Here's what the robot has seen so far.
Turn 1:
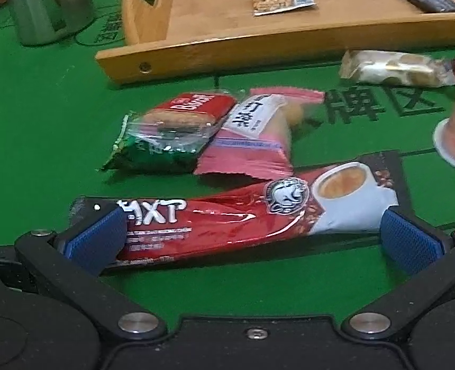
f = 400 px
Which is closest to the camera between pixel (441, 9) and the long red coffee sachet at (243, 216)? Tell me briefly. The long red coffee sachet at (243, 216) is in front.
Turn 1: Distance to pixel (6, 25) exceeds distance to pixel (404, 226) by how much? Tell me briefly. 10.7 inches.
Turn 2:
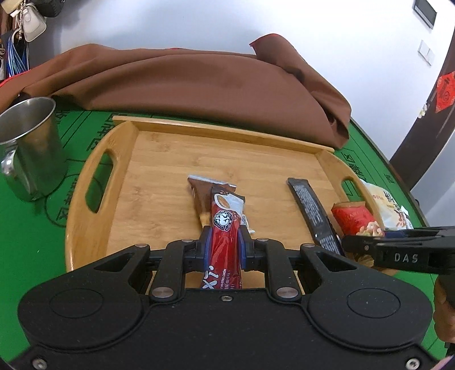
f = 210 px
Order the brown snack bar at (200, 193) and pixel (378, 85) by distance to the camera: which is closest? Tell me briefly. The brown snack bar at (200, 193), I think.
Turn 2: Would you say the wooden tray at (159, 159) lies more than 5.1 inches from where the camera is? yes
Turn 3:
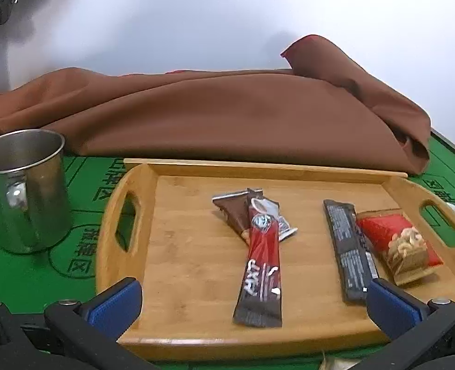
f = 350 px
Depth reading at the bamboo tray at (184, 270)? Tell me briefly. Close to 10.9 inches.
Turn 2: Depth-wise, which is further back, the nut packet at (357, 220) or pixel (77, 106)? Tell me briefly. The farther one is pixel (77, 106).
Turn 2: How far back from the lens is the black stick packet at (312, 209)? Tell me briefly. That's 9.4 inches.
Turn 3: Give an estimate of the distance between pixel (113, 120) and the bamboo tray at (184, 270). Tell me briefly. I'd say 10.7 inches.
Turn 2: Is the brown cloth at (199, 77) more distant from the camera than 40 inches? no
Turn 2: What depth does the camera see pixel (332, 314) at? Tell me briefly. 1.8 inches from the camera.
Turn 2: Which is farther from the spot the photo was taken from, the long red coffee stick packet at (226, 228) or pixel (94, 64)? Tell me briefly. Pixel (94, 64) sits farther back.
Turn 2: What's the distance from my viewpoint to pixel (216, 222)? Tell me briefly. I'd say 6.0 inches.
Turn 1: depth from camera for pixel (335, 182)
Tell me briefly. Roughly 6.1 inches.
